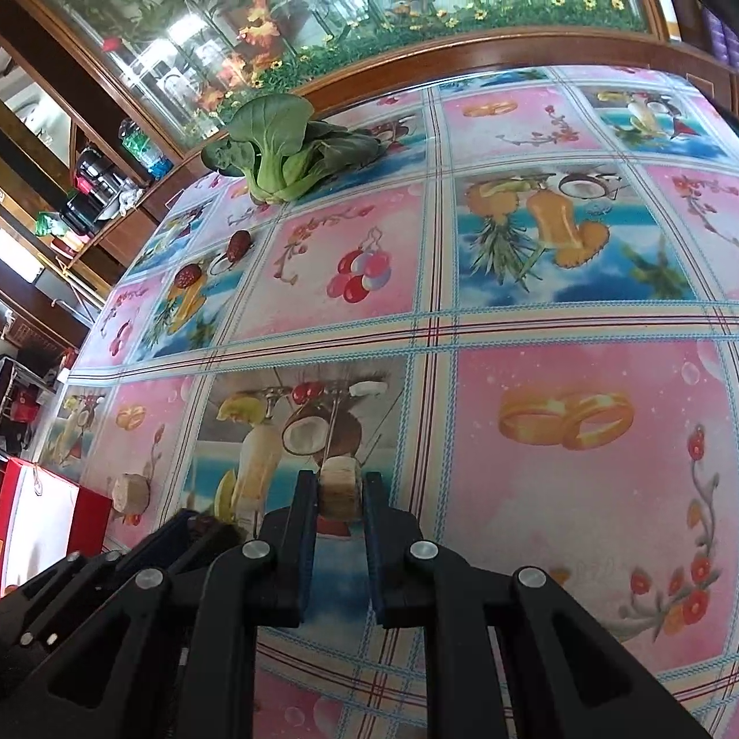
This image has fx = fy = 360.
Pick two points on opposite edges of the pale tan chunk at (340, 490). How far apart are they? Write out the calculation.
Real size ≈ 2.3 cm
Endpoints: (340, 456), (340, 521)
Apparent size = 521 - 456 = 65 px
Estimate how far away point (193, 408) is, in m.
0.209
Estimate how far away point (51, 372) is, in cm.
293.8
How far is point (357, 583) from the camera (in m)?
0.117
